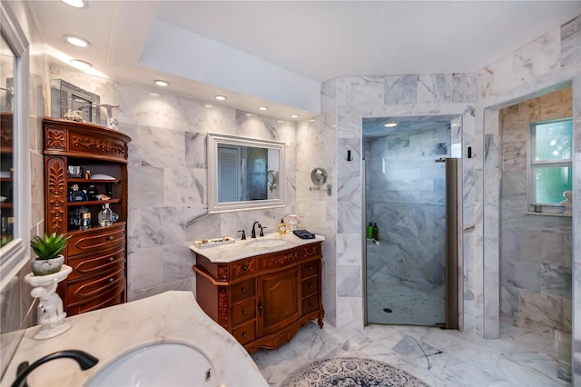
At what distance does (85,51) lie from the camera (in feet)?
5.02

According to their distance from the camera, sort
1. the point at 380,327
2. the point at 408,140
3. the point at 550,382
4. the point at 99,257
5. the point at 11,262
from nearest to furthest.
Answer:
the point at 11,262 < the point at 99,257 < the point at 550,382 < the point at 380,327 < the point at 408,140

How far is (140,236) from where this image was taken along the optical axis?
2.02 m

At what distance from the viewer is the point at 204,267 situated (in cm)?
217

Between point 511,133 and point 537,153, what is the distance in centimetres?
31

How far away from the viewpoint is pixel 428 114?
8.24 feet

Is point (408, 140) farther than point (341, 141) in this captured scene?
Yes

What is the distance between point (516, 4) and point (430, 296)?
2688mm

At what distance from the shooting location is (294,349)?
7.48 feet

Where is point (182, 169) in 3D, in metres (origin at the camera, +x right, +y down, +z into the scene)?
(-0.97, -0.22, 2.23)

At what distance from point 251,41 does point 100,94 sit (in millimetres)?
1212

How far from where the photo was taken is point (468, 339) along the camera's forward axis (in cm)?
241

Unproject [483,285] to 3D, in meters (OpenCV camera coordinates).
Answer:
(1.91, 0.91, 2.46)

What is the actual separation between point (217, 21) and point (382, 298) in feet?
10.7

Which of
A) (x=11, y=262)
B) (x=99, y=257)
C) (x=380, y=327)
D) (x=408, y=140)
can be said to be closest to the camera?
(x=11, y=262)

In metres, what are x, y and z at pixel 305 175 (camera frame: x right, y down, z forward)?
(0.18, -0.21, 2.97)

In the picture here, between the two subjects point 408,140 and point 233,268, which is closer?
point 233,268

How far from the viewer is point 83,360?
2.71ft

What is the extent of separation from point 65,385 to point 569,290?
3.75 meters

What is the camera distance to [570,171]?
242 centimetres

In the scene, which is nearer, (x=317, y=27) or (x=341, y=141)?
(x=317, y=27)

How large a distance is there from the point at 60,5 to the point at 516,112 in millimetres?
3853

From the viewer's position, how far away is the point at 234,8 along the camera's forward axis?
157 cm
